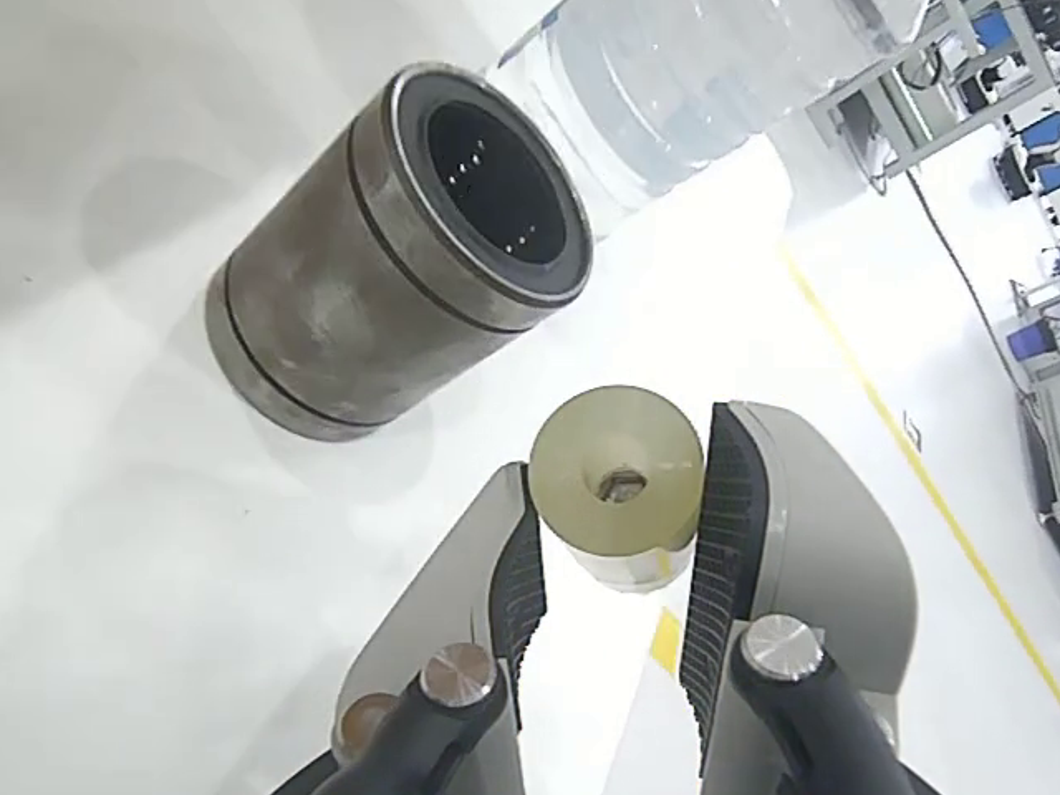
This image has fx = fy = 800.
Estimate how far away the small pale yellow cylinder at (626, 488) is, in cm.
11.5
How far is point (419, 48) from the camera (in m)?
0.26
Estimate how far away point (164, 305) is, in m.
0.17
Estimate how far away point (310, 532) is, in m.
0.17
